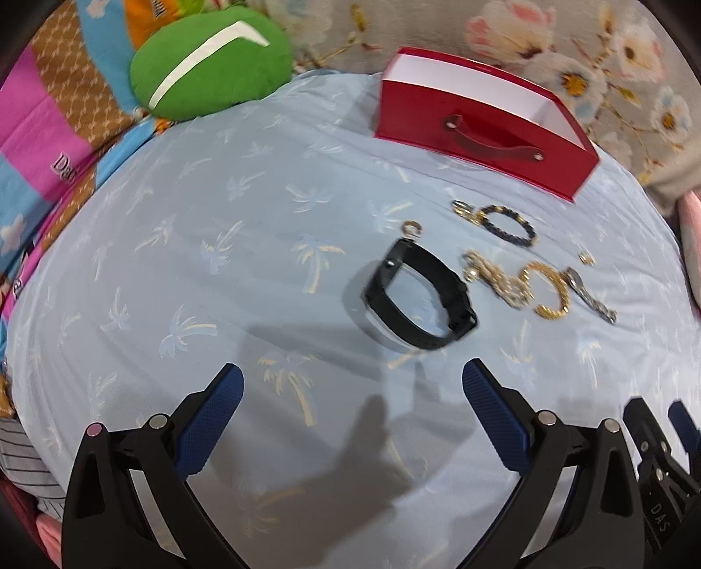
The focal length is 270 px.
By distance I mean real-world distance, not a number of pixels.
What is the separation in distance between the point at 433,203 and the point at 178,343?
0.855ft

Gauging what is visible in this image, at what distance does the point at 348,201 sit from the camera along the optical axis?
9.88 inches

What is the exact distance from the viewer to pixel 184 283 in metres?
0.19

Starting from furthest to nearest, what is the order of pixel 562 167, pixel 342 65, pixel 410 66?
pixel 342 65 > pixel 410 66 > pixel 562 167

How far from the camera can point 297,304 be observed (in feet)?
0.62

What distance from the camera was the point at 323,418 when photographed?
14.8 centimetres

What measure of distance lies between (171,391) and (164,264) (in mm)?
117

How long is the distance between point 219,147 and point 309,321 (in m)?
0.30

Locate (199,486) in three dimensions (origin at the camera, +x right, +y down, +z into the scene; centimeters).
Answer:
(-9.5, 12.7, 11.4)

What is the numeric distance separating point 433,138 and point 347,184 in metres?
0.15

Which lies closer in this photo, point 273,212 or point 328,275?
point 328,275

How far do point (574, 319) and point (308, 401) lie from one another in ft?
0.80

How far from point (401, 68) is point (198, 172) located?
0.42m

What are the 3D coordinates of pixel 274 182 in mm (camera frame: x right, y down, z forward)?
(-80, -108, 265)

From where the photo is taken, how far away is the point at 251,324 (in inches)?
7.04

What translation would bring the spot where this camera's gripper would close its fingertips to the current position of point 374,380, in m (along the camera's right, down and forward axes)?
(0.016, 0.026, 0.032)

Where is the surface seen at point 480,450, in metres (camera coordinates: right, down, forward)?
(0.085, 0.108, 0.136)

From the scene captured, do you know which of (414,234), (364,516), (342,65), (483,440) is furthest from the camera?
(342,65)

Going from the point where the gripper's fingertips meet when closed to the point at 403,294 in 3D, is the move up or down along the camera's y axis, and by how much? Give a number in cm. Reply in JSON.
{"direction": "up", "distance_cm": 2.7}

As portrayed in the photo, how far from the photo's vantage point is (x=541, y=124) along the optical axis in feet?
1.27

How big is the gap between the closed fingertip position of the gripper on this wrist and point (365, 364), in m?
0.04

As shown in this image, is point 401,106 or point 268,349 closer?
point 268,349

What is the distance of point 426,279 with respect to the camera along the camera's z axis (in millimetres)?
205

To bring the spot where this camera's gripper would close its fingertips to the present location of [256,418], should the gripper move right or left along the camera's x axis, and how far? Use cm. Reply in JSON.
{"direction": "left", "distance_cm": 5.7}

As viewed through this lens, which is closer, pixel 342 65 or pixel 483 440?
pixel 483 440

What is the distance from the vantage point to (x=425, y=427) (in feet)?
0.48

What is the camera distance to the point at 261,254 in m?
0.21
